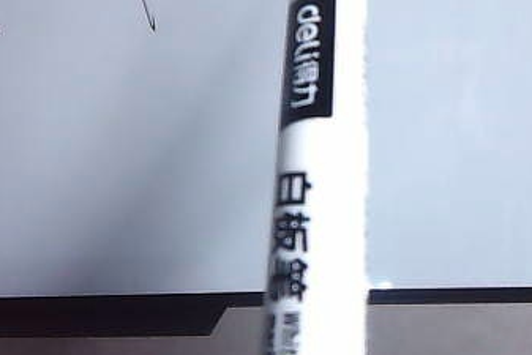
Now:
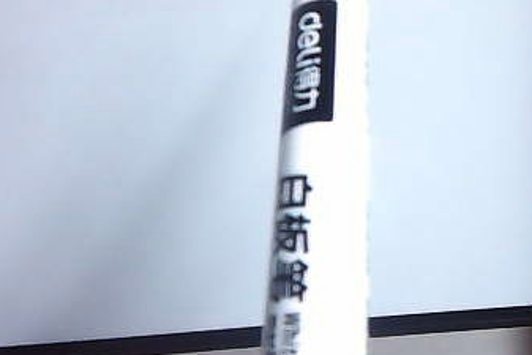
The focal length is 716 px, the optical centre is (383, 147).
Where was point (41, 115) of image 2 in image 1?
[204, 128]
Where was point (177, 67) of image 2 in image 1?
hidden
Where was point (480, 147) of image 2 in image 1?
out of view
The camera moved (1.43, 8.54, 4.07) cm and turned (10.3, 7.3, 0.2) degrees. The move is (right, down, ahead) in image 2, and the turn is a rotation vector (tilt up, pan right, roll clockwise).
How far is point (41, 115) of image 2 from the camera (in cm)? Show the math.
Match in image 1: (204, 128)
Lens distortion: small
Without the rotation = (204, 128) rotated by (-10.3, -7.3, -0.2) degrees = (100, 261)
Disparity in y = 261 − 115 = 146 px
Pixels from centre = 261 − 147 = 114 px
Depth = (focal length × move down − pixels from centre × move ahead) ÷ disparity = (716 × 8.54 − 114 × 4.07) ÷ 146 = (6114.64 − 463.98) ÷ 146 = 5650.66 ÷ 146 = 38.7 cm
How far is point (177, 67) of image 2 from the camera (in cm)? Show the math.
Match in image 1: hidden, so can't triangulate
Depth by eye ≈ 37.5 cm
